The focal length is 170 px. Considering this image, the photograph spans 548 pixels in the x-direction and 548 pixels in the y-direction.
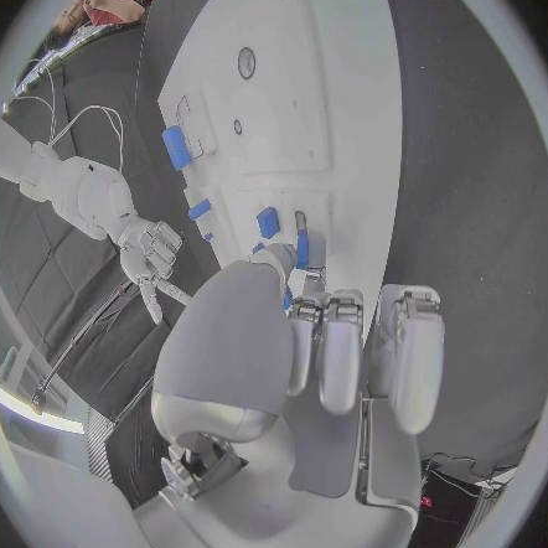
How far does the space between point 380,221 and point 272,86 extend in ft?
0.37

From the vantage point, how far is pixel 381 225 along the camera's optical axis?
0.10m

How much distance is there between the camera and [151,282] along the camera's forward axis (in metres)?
0.26

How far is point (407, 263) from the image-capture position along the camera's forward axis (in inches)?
4.14

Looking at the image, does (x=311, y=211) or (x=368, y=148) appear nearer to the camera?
(x=368, y=148)

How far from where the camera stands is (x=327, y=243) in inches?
5.70

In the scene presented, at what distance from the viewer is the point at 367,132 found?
0.258ft

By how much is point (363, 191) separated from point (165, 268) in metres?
0.28

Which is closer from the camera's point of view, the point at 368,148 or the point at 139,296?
the point at 368,148

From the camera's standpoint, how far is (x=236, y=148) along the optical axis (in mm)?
156

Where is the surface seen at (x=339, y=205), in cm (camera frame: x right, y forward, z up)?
(5.1, 12.1, 4.3)

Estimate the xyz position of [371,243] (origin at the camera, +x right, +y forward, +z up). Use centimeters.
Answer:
(7.5, 11.6, 1.9)

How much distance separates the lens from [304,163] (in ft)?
0.38

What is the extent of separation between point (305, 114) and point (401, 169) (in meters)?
0.07

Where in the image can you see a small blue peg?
(303,244)

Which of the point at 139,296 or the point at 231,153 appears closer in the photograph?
the point at 231,153

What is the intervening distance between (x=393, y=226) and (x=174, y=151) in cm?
30.5

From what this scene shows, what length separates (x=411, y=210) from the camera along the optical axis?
0.285 feet
